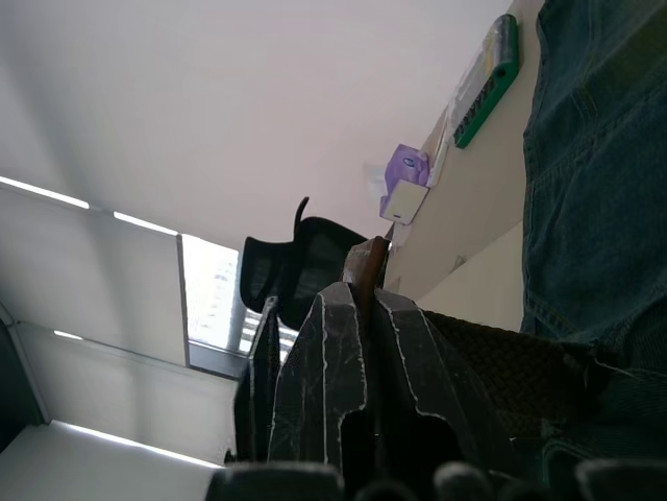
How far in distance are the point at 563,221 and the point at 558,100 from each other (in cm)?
11.3

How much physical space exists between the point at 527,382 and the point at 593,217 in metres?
0.180

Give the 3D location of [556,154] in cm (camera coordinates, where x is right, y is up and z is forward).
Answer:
(18.4, 7.5, 33.0)

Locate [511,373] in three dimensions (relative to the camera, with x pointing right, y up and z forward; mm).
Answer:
(58, -41, 131)

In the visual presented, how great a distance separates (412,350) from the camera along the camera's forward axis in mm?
67

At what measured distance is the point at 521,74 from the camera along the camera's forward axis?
0.470m

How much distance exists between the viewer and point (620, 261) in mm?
231

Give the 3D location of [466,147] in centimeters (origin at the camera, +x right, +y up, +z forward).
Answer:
(19.6, 14.3, 59.0)

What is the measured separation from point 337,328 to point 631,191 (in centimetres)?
24.8

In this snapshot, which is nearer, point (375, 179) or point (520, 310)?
point (520, 310)

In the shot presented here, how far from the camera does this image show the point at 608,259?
24.1 centimetres

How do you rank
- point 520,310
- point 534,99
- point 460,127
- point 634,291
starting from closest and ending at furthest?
point 634,291 → point 520,310 → point 534,99 → point 460,127

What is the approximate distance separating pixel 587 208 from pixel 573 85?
0.120 m

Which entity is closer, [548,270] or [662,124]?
[662,124]

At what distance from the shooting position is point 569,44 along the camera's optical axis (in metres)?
0.365

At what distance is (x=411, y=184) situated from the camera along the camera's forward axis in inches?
28.37

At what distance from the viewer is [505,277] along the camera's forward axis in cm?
36.2

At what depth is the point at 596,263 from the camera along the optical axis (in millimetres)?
249

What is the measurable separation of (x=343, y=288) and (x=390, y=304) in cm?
1.4

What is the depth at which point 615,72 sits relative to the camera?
282mm

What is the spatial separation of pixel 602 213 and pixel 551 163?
9.1 cm

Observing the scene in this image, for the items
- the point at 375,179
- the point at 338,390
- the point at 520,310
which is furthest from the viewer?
the point at 375,179

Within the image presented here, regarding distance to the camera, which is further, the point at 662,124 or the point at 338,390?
the point at 662,124
